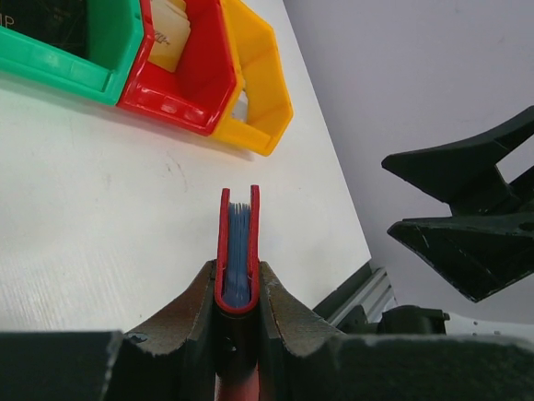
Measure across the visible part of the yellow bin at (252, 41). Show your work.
True size ≈ 18.3 cm
Edge pixels: (250, 149), (259, 18)
Apparent size = √((259 - 250)² + (149 - 18)²) = 131 px
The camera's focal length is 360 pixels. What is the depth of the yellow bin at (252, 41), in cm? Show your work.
Depth = focal length × true size / apparent size = 360 × 18.3 / 131 = 50.3 cm
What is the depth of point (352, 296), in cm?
67.3
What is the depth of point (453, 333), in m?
0.48
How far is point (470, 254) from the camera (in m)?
0.25
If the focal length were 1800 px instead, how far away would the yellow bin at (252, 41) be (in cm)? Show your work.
Depth = focal length × true size / apparent size = 1800 × 18.3 / 131 = 251.5 cm
